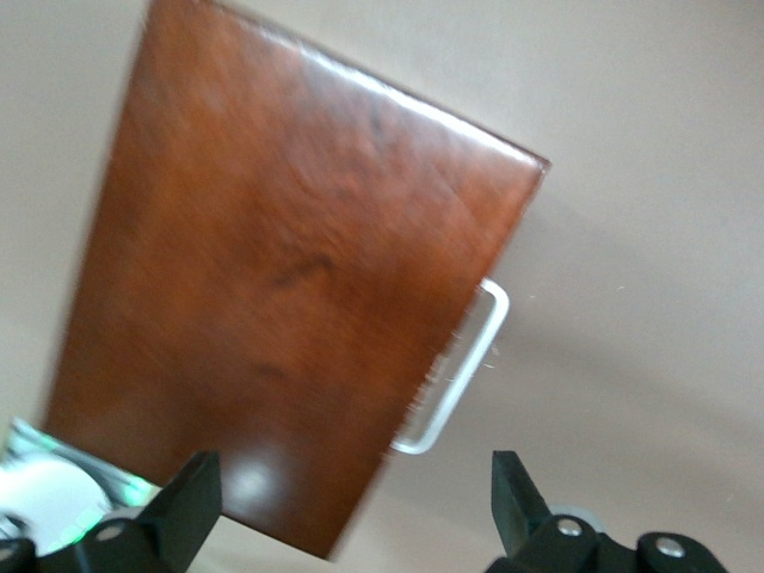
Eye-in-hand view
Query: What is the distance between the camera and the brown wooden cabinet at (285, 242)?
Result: 0.302 m
